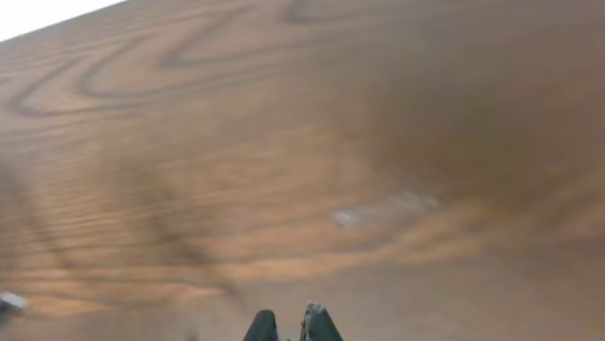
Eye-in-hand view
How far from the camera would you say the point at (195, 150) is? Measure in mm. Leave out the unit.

412

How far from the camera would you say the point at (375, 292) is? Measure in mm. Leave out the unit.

330

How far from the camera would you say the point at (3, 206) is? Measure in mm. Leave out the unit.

440

